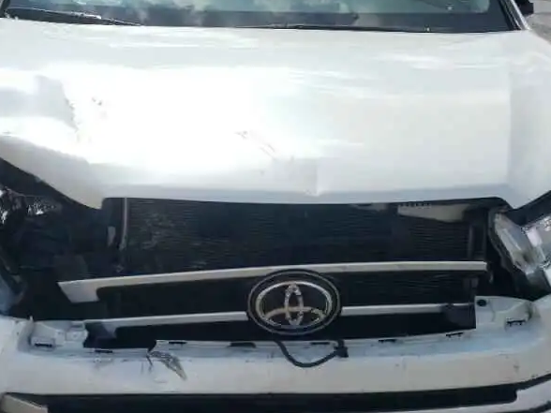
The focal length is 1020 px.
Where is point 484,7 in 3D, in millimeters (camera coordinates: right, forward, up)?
(706, 3413, 673)

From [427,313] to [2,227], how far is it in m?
0.91

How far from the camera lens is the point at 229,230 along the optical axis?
2.05 metres

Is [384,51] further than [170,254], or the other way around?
[384,51]

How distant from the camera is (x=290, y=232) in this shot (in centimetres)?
204

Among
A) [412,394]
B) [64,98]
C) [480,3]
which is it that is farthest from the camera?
[480,3]

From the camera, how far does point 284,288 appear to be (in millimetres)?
2018

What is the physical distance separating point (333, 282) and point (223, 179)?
30 cm

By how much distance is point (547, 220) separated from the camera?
84.0 inches

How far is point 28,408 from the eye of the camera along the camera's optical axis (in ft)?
6.50

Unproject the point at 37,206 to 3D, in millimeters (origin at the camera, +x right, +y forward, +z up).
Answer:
(-508, 2169, 0)

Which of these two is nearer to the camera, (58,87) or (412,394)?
(412,394)

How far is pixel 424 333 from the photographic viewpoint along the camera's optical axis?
2.06m

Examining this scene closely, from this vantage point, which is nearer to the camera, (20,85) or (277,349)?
(277,349)

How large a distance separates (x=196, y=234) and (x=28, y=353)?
1.31 ft

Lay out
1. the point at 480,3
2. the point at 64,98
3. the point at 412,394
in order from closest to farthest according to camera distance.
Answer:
the point at 412,394, the point at 64,98, the point at 480,3

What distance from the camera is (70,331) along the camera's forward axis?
2.03 metres

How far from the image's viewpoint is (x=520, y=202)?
2082 millimetres

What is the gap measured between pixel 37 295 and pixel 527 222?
102 cm

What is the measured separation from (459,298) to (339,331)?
27 cm

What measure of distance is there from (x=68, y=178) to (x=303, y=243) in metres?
0.49

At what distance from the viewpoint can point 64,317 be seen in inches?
81.2

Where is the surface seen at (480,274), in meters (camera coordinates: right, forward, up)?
(0.43, 2.11, -0.14)
